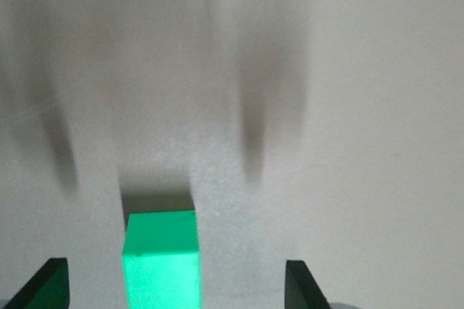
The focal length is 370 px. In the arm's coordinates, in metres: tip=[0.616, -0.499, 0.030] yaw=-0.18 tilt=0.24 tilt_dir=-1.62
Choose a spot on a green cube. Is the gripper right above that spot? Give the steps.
Green cube: pixel (161, 254)
Spot straight below the gripper: (178, 283)
Gap right in the picture ≈ -0.005 m
Gap up in the picture ≈ 0.018 m
Picture right, in the arm's axes = (cos(yaw), sin(yaw)) = (cos(-0.18), sin(-0.18)) = (0.984, -0.179)
Picture up, in the arm's axes = (-sin(yaw), cos(yaw)) = (0.179, 0.984)
Move = gap right * picture right + gap up * picture up = -0.005 * (0.984, -0.179) + 0.018 * (0.179, 0.984) = (-0.002, 0.019) m
Target = tip + move = (0.616, -0.499) + (-0.002, 0.019) = (0.614, -0.480) m
Distance to move = sqrt((-0.002)^2 + 0.019^2) = 0.019 m
Lined up (within 0.02 m)? 0.019 < 0.02, so yes
